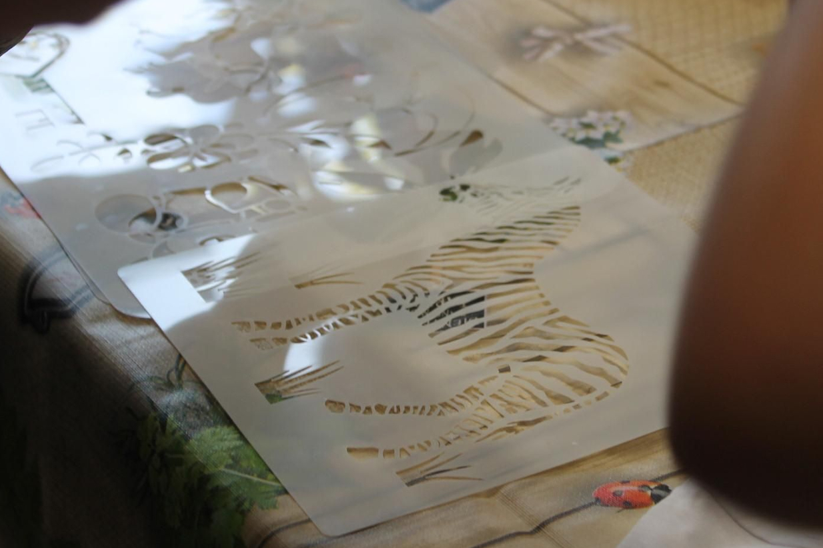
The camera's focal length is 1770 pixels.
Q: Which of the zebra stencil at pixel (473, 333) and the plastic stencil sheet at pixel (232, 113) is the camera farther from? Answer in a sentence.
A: Comparing the zebra stencil at pixel (473, 333) with the plastic stencil sheet at pixel (232, 113), the object at greater depth is the plastic stencil sheet.
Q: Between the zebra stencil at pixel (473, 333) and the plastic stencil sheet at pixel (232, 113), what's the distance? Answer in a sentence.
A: As the crow flies, the zebra stencil at pixel (473, 333) to the plastic stencil sheet at pixel (232, 113) is 0.216 metres.
